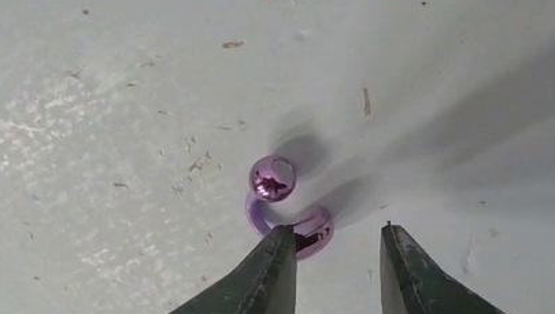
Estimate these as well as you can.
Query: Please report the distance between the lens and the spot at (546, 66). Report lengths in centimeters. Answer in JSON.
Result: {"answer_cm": 13.0}
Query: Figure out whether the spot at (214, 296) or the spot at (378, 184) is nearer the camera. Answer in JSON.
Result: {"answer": "spot at (214, 296)"}
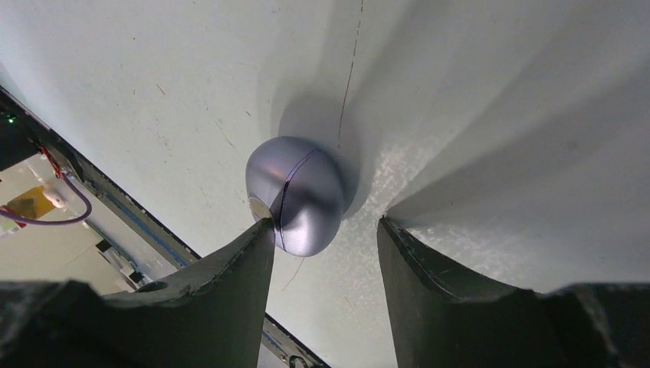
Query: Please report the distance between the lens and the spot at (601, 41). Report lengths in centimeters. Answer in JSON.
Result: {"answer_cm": 6.9}
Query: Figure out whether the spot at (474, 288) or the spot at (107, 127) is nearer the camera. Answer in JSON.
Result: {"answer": "spot at (474, 288)"}
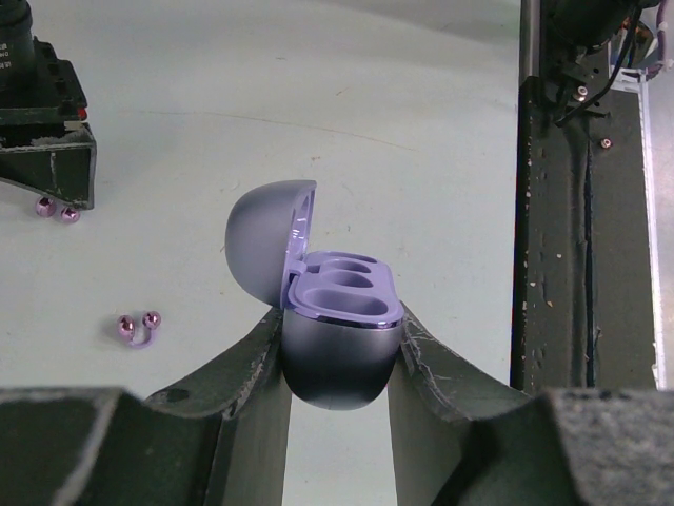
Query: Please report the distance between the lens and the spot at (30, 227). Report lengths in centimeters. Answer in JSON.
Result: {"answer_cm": 34.8}
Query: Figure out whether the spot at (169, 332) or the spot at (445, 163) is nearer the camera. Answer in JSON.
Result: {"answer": "spot at (169, 332)"}
